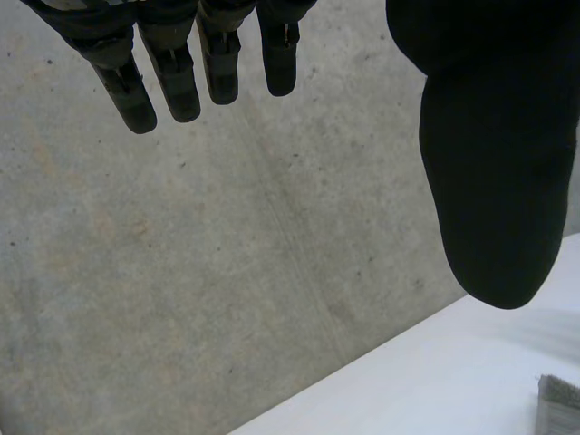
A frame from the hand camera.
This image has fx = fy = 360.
How far from the camera would you say the grey concrete wall at (227, 273) is?
The camera is 26.4 in from the grey concrete wall at (227, 273).
distance from camera to pixel (328, 144)?
Depth: 28.8 in.
does pixel (378, 215) exceed 10 in in distance from the camera
yes
Pixel (37, 130) is how far from the camera?
About 24.1 in.
